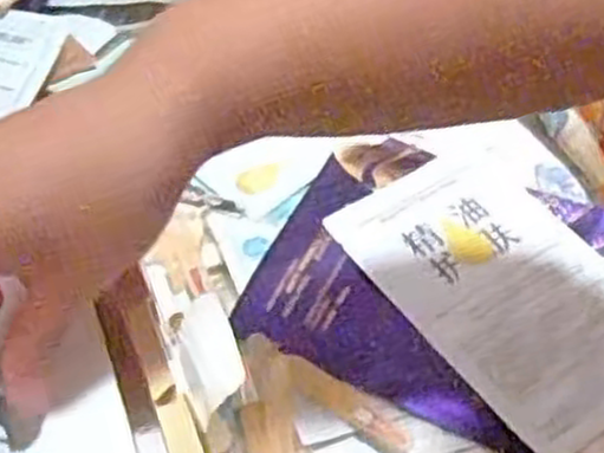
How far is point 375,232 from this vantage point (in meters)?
0.473

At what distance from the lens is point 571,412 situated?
413 millimetres

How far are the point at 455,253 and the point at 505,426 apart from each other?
0.096 meters

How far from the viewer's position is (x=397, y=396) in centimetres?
41.8

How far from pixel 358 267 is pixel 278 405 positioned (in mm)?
86

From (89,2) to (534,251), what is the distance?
1.084 feet

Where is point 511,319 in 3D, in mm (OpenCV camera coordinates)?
(102, 46, 443)

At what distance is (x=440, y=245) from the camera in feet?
1.538

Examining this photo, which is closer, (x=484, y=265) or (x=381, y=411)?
(x=381, y=411)

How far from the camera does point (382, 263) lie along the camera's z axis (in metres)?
0.462

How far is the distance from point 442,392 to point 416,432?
0.023m

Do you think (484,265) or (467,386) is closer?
(467,386)

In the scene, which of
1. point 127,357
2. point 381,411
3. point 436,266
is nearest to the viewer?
point 127,357

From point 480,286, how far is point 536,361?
47 millimetres

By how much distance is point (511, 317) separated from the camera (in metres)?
0.443

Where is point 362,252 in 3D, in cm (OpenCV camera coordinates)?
(3.1, 1.3, 46.6)

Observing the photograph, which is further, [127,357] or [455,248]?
[455,248]

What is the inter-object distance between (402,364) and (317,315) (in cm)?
4.7

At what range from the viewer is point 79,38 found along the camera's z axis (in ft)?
1.848

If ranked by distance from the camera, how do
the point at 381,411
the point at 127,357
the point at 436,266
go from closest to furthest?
the point at 127,357
the point at 381,411
the point at 436,266

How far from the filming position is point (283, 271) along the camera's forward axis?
1.491 feet

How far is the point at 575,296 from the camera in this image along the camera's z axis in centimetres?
45.4

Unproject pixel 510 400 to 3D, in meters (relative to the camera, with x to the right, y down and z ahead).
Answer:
(0.096, 0.080, 0.417)
